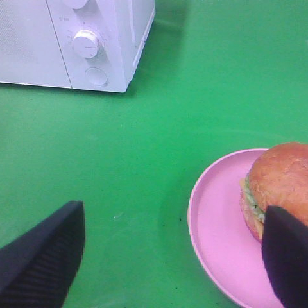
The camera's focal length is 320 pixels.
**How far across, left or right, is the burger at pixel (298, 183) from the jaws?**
Should be 114 millimeters to the right.

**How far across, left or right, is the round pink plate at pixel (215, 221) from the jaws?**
Should be 45 millimeters to the right.

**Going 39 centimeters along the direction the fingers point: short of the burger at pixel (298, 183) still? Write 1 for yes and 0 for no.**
0

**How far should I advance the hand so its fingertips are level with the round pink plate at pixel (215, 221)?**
225 millimeters along the approach axis.

